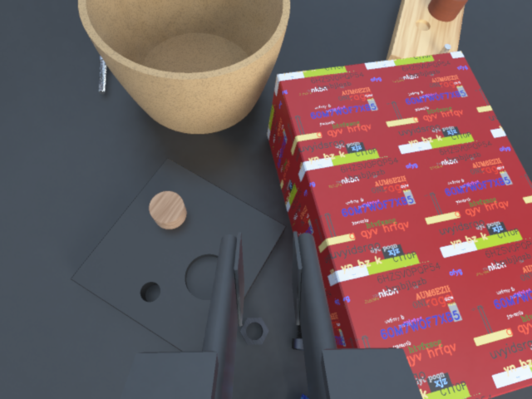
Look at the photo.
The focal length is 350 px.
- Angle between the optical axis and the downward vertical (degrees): 22
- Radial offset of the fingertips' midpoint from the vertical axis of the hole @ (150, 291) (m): 0.06
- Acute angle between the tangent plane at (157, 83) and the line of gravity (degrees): 3
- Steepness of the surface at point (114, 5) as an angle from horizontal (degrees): 82
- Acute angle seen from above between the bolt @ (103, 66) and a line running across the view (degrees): 84
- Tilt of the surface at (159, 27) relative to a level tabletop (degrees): 76
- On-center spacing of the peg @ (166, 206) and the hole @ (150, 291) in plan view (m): 0.05
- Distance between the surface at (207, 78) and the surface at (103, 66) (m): 0.14
